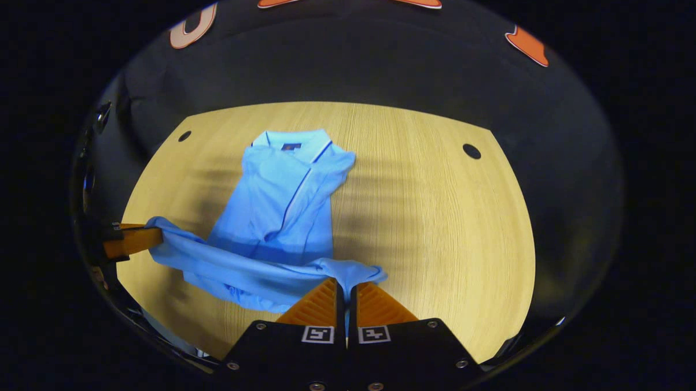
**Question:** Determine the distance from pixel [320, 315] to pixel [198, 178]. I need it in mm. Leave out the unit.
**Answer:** 412

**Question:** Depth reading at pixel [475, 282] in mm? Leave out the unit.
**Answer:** 215

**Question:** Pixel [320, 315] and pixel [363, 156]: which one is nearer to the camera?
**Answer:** pixel [320, 315]

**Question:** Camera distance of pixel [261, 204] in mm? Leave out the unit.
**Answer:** 278

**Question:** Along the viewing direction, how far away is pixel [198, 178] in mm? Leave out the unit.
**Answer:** 316

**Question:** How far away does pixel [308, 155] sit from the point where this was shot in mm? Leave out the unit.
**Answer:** 345

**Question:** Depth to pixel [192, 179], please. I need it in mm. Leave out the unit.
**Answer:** 314

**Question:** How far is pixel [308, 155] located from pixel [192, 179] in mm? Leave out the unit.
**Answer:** 283

